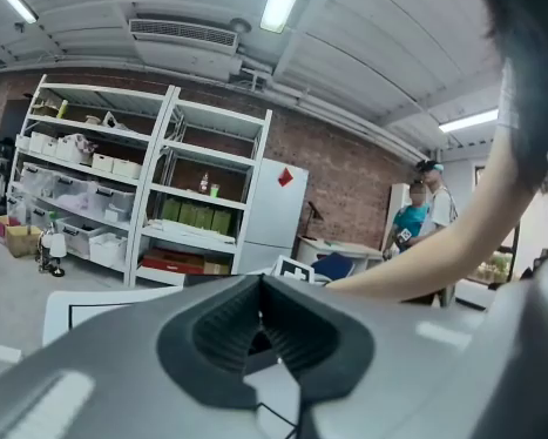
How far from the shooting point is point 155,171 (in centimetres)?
186.6

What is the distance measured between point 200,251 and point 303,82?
8.988 ft

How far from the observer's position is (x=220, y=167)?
2.113m

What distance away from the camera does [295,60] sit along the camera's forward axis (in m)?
1.687

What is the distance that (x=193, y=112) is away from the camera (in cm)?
151.4

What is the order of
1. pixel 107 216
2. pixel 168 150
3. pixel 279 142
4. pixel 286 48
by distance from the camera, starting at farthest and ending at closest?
pixel 279 142 > pixel 168 150 > pixel 286 48 > pixel 107 216

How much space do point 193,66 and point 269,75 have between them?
3.329 feet

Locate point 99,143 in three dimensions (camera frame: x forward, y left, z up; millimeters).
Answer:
(1572, 2347, 928)

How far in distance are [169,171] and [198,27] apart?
5.616 feet

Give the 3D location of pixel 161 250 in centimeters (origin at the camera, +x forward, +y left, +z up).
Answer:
(185.8, 130.6, -40.7)

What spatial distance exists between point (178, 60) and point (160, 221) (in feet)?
6.576

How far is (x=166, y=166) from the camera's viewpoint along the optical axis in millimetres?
1865

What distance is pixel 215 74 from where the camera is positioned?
1746mm

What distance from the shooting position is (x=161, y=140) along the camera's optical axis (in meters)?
1.336

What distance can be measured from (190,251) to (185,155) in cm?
118.5

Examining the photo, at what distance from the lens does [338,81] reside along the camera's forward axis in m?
1.934

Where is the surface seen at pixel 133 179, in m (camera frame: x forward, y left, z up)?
(1.312, 1.301, 0.334)

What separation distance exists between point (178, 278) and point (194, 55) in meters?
2.536

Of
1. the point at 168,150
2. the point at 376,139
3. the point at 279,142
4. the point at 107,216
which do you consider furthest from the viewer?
the point at 376,139

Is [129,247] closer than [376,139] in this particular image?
Yes

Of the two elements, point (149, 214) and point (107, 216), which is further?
point (149, 214)

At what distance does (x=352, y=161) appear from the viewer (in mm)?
2758
